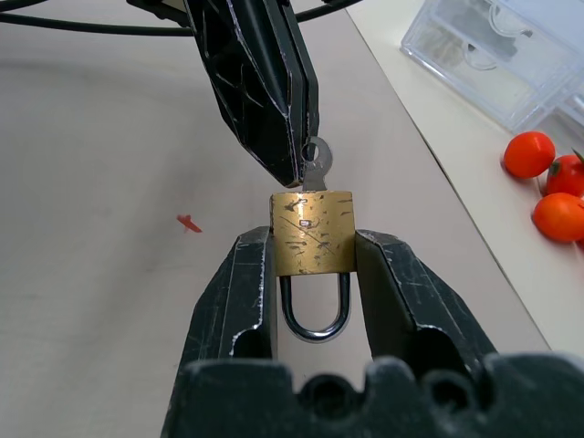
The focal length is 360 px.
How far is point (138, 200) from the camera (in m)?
0.20
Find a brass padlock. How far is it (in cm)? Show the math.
Position in the image: (313, 223)
Edges: (311, 192), (315, 273)
Size in the image = √((315 - 311)² + (273 - 192)²) = 81 px
Real size ≈ 2.2 cm
Distance = focal length × real size / size in the image = 360 × 2.2 / 81 = 9.8 cm
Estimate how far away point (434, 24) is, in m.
0.37
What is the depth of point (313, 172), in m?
0.11
